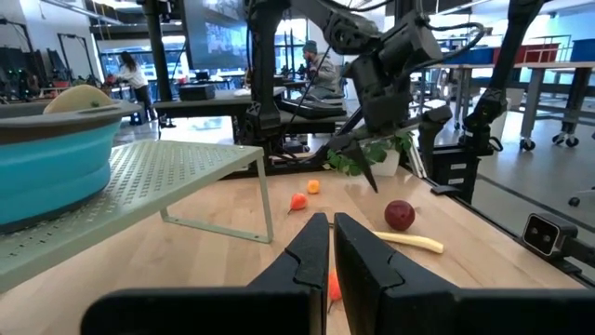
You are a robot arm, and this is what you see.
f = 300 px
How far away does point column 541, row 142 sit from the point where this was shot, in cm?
The camera is 372.4 cm from point column 541, row 142.
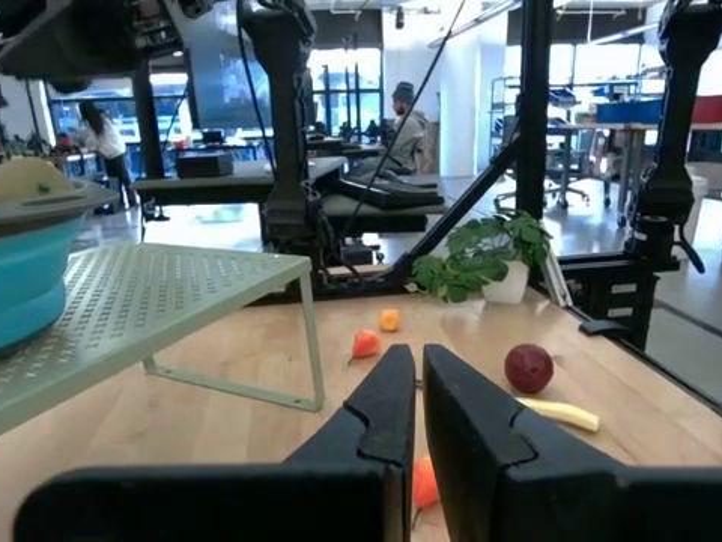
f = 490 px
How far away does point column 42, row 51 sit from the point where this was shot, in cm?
The camera is 26.0 cm from point column 42, row 51.
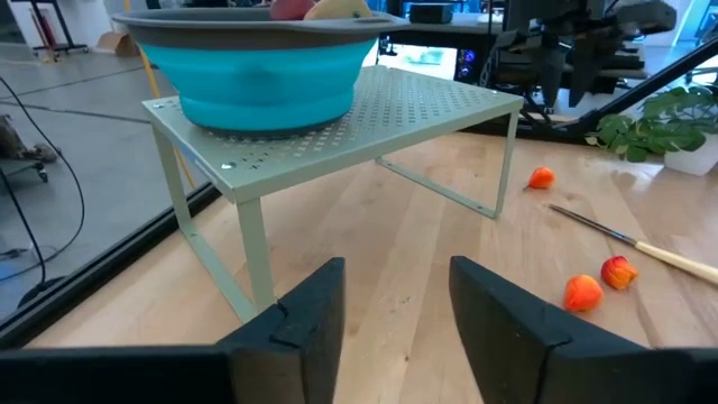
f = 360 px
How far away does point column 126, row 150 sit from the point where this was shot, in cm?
The camera is 281.1 cm from point column 126, row 150.
